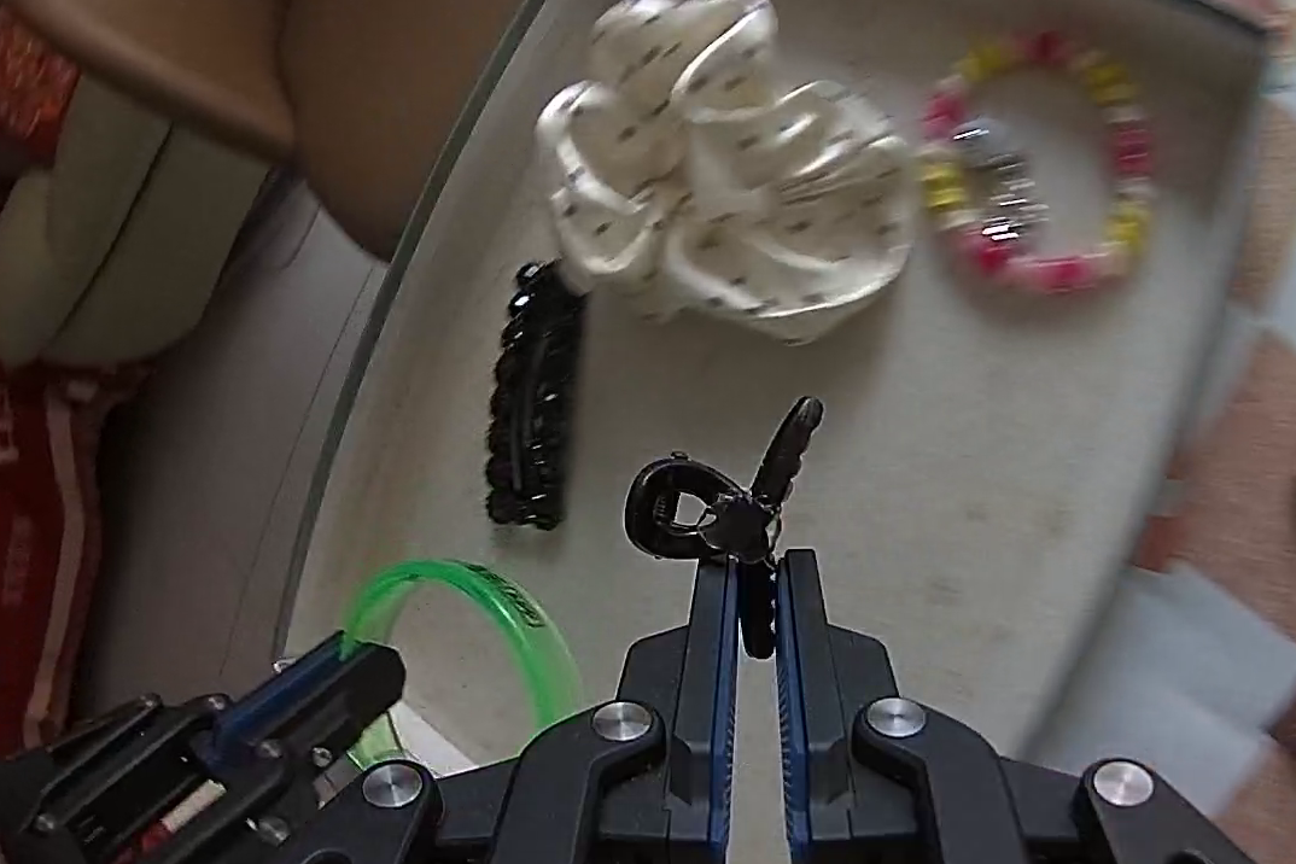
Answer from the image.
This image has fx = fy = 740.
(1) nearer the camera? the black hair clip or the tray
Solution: The tray.
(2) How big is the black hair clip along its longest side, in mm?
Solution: 76mm.
